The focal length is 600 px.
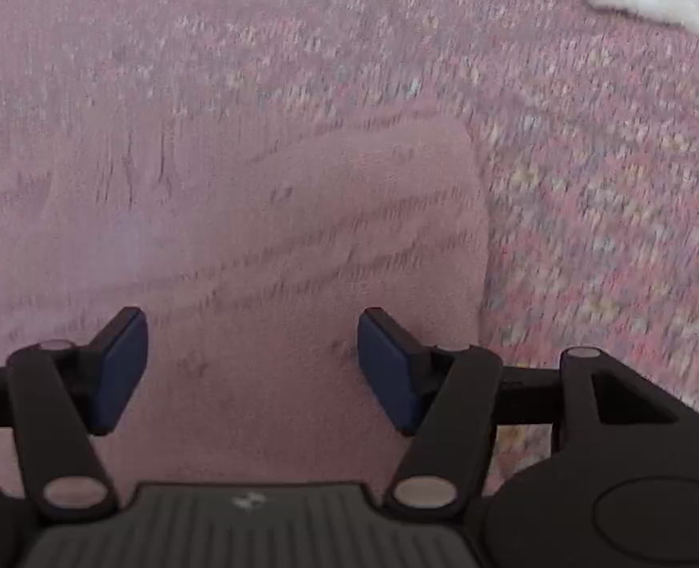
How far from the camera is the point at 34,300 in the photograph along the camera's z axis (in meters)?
0.208

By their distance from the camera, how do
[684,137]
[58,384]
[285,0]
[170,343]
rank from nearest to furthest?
[58,384]
[170,343]
[684,137]
[285,0]

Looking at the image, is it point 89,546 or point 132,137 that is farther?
point 132,137

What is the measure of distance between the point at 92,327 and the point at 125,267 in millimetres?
29

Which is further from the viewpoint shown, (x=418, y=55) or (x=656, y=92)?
(x=418, y=55)

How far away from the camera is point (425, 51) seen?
28.4cm

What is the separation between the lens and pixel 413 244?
0.658 feet

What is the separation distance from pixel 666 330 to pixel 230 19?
32.4cm

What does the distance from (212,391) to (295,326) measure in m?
0.033

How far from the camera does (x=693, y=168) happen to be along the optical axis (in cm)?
20.3

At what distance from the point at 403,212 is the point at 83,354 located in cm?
13.8

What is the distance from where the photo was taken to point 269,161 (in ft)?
0.799

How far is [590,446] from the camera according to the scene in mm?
68

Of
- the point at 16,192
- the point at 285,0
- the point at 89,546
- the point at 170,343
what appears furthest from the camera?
the point at 285,0

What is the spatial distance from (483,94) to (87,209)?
0.183 m

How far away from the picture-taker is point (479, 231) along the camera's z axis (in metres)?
0.201

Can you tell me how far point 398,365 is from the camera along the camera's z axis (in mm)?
106

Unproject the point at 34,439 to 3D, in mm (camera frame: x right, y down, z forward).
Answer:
(-38, 21, 65)

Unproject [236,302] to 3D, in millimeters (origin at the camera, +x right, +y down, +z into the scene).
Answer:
(-37, 6, 196)

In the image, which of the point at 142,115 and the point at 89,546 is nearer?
the point at 89,546

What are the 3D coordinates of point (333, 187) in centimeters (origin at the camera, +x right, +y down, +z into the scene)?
(-0.6, -3.7, 22.6)

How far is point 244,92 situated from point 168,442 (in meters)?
0.190

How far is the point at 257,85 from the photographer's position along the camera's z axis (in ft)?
0.949
